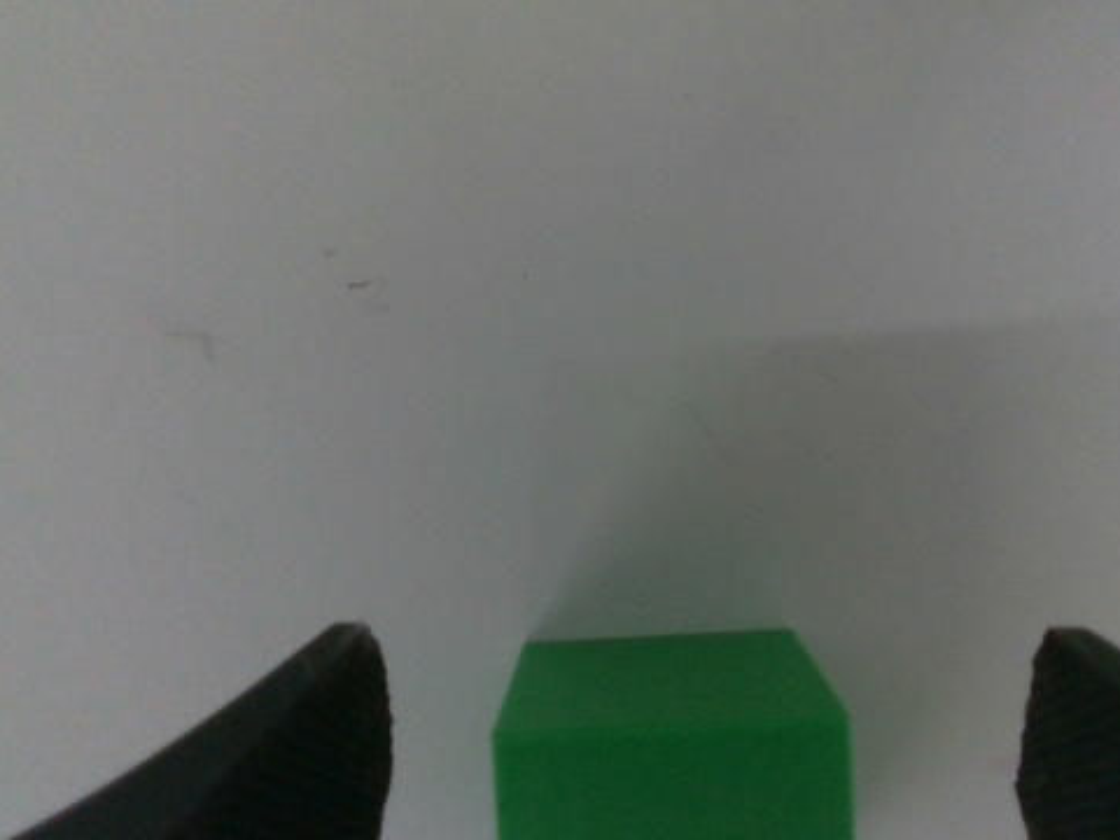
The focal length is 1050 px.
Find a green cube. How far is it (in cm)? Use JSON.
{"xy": [668, 733], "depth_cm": 15.5}
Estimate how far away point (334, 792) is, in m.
0.101
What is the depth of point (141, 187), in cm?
18.8
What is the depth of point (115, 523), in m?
0.190
